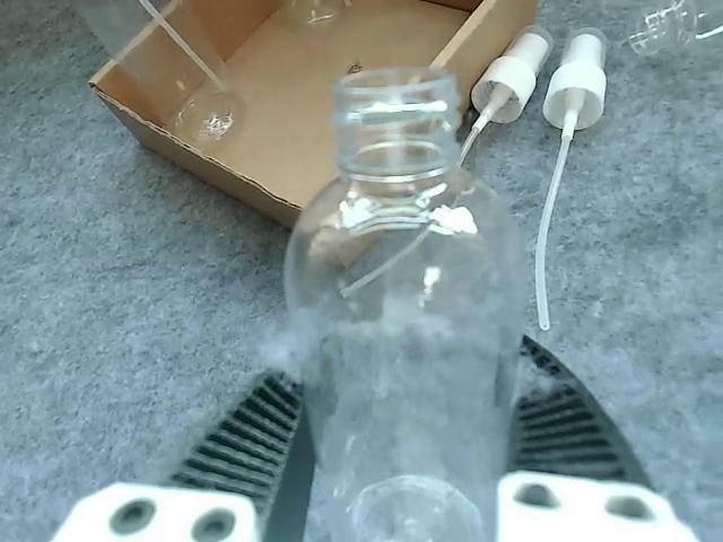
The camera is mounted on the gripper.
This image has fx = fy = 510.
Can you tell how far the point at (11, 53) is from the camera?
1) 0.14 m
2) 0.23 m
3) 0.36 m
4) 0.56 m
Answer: 3) 0.36 m
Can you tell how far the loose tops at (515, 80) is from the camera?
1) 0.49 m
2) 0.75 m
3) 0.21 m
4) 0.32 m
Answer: 3) 0.21 m
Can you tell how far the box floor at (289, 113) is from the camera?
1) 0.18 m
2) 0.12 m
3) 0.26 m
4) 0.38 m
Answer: 3) 0.26 m
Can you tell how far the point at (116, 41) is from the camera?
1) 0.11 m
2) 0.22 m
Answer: 2) 0.22 m
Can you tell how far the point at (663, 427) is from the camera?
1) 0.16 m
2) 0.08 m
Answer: 1) 0.16 m
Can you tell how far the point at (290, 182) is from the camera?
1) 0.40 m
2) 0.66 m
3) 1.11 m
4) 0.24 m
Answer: 4) 0.24 m
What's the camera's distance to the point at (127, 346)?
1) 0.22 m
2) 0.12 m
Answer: 1) 0.22 m
